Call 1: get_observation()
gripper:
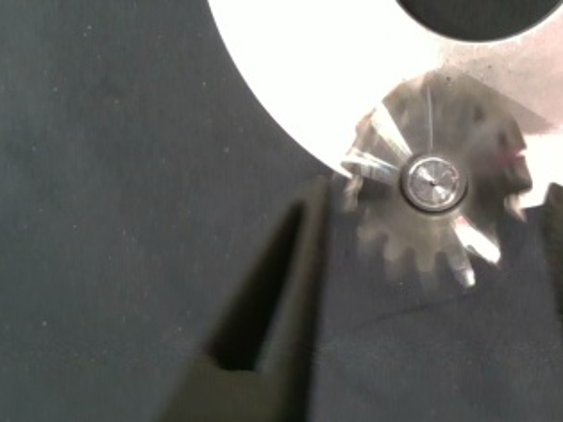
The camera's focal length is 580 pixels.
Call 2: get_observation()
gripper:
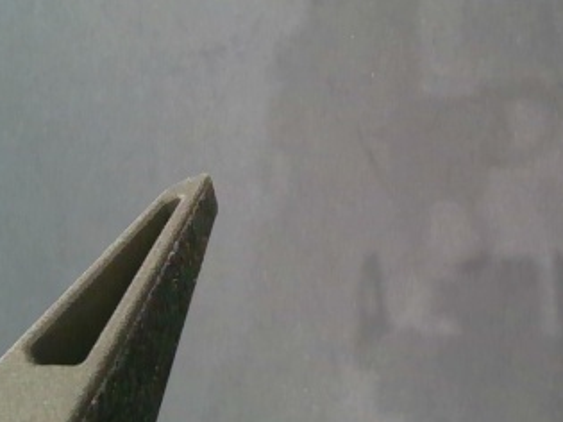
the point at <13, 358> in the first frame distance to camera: 21.9 centimetres
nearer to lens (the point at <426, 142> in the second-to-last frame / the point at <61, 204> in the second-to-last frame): The point at <426, 142> in the second-to-last frame
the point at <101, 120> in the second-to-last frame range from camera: 17.7 centimetres
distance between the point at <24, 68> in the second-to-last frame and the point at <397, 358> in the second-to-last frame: 13.8 centimetres
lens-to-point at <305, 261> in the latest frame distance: 33.4 centimetres
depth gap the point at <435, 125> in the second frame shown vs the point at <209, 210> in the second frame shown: 18.7 centimetres
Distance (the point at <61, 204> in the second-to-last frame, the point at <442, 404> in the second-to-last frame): 13.5 centimetres
